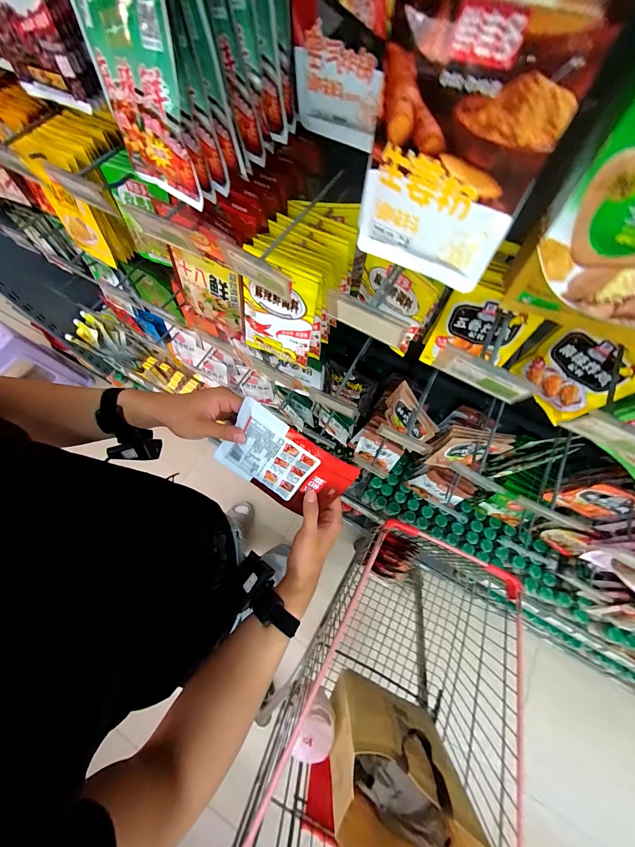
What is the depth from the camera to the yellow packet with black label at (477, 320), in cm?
44.0
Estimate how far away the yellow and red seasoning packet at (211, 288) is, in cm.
53.4
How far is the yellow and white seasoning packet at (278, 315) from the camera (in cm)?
45.0
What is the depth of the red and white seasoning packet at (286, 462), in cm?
40.4
